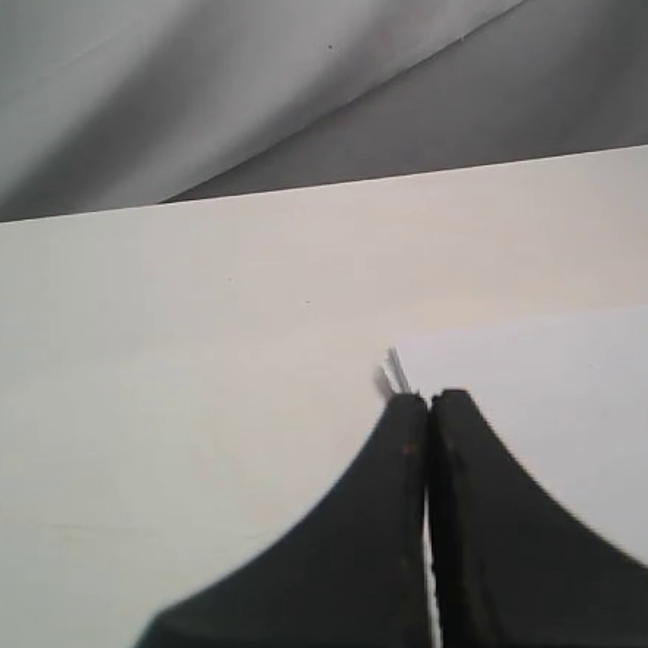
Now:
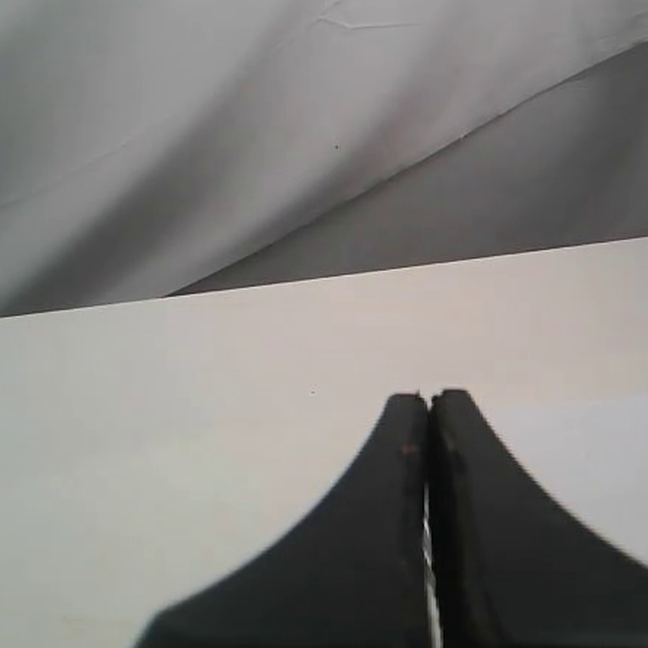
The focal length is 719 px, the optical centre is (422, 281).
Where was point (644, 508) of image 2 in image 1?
[645, 416]
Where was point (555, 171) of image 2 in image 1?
[560, 75]
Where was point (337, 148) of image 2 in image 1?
[332, 48]
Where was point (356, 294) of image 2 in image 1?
[354, 202]
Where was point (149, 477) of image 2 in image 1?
[148, 385]
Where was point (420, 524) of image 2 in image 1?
on the gripper
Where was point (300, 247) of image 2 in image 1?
[295, 154]
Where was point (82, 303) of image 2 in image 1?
[73, 210]
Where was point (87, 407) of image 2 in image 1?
[81, 315]
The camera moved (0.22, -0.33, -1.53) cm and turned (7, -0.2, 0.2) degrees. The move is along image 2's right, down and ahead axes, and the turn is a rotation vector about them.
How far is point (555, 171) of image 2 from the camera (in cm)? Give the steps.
Match in image 1: (560, 75)
Lens distortion: small
With the camera's turn undone = (560, 75) rotated by (-7, 0.2, -0.2) degrees = (558, 167)
Parallax in y = 167 - 171 = -4 px, too small to triangulate
Estimated depth ~ 116.2 cm
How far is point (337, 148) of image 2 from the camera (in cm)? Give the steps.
Match in image 1: (332, 48)
Lens distortion: small
With the camera's turn undone = (332, 48) rotated by (-7, 0.2, -0.2) degrees = (337, 142)
Parallax in y = 142 - 148 = -6 px, too small to triangulate
Estimated depth ~ 100.3 cm
